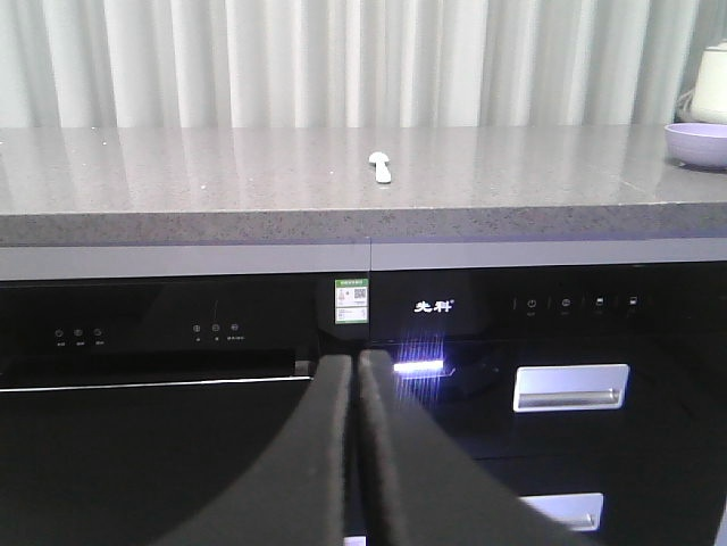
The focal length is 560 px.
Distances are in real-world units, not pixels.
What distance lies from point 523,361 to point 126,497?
1.947ft

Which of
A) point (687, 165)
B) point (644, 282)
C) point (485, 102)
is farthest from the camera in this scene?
point (485, 102)

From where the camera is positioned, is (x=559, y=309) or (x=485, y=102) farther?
(x=485, y=102)

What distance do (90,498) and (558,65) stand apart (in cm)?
123.4

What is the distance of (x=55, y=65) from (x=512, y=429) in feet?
3.823

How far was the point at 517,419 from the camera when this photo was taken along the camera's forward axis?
82.5 cm

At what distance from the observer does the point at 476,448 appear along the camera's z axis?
0.839m

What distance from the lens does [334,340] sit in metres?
0.743

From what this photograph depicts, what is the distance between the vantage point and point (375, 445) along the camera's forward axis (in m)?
0.096

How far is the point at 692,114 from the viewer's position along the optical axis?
4.104ft

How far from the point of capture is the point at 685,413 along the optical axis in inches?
33.08

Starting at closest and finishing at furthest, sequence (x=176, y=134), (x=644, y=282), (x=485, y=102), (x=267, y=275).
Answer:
(x=267, y=275) < (x=644, y=282) < (x=176, y=134) < (x=485, y=102)

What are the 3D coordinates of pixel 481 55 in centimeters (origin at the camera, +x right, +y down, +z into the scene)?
(28.6, -42.1, 123.4)

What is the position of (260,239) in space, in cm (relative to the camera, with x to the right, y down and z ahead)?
(-10.7, -1.1, 67.5)

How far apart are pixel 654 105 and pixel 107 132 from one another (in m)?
1.243

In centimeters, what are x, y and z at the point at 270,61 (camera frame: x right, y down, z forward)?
(-17.5, -41.4, 125.6)

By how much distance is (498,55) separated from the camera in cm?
126.8

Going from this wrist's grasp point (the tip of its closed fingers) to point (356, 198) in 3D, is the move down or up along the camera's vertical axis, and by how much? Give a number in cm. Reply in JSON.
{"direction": "up", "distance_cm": 9.4}

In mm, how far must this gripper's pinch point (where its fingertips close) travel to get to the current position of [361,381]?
17

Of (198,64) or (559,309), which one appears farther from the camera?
(198,64)

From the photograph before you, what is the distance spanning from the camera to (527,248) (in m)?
0.729

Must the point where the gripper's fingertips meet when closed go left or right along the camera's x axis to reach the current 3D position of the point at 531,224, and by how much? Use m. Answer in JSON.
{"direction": "right", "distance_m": 0.225}

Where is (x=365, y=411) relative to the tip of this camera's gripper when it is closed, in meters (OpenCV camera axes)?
(0.003, -0.001, -0.018)

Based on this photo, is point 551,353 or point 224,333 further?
point 551,353

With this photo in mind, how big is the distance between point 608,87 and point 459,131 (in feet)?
1.264

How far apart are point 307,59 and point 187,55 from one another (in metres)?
0.258

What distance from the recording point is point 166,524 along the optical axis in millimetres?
829
